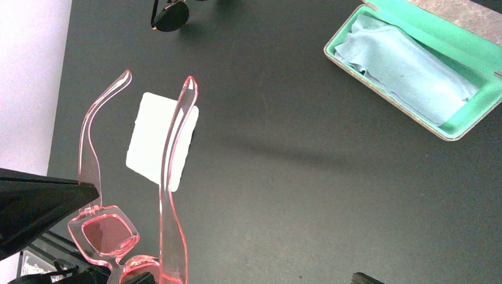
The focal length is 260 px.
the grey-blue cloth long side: 129 millimetres
